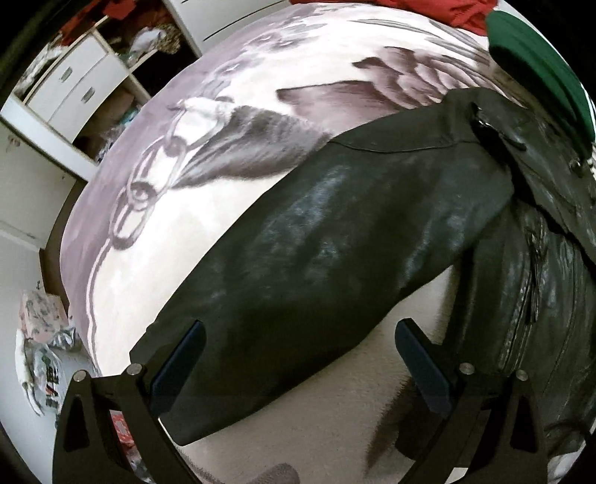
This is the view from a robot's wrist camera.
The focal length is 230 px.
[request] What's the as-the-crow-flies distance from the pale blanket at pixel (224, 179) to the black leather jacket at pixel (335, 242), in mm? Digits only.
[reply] 136
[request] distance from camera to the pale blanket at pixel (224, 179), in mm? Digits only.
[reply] 211
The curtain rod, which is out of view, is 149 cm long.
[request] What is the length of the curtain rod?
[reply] The curtain rod is 149 cm long.
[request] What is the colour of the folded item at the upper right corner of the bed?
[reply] Dark green
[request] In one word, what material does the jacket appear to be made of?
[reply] Leather
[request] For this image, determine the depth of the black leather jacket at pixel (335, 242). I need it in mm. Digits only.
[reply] 154
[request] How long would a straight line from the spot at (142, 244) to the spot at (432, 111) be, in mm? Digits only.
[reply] 362
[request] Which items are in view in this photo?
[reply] A jacket, a bed with a floral blanket, red and green fabric items, white drawers, assorted clutter and gripper jaws
